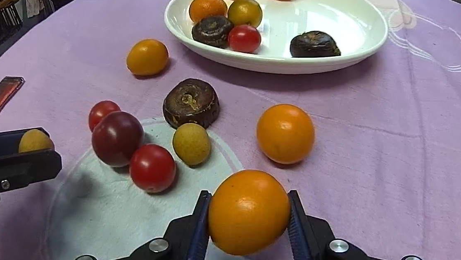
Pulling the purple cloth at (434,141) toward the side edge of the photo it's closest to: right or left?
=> Right.
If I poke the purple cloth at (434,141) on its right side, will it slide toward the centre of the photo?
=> Yes.
